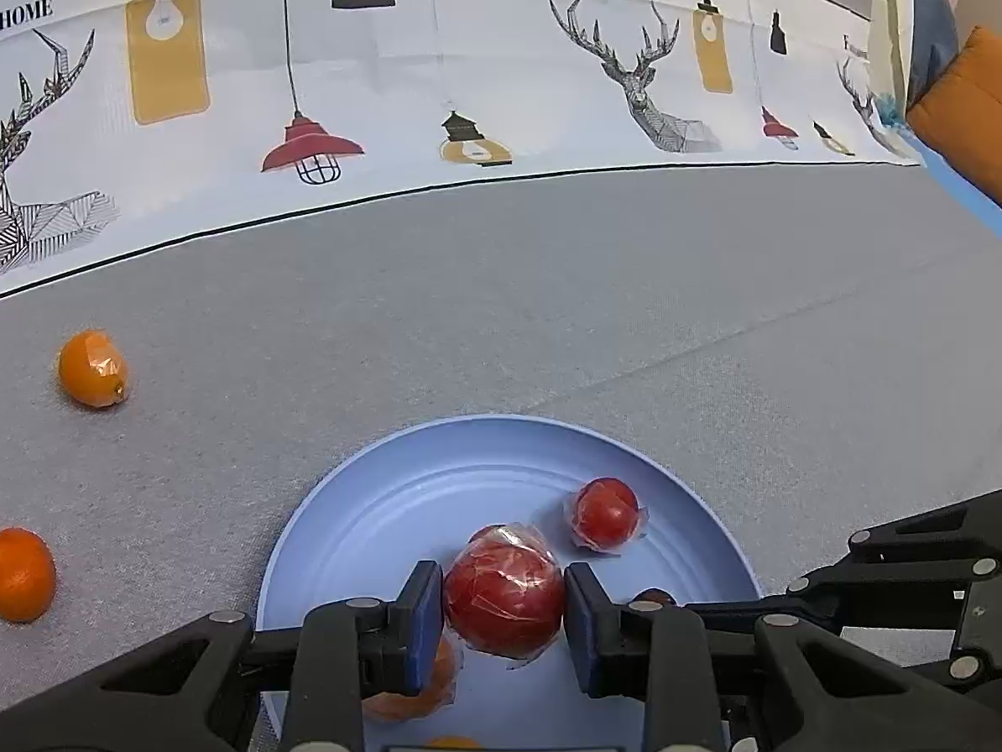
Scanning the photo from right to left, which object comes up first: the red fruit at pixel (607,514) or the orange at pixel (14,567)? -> The red fruit
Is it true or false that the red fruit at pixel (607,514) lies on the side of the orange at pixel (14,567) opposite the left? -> True
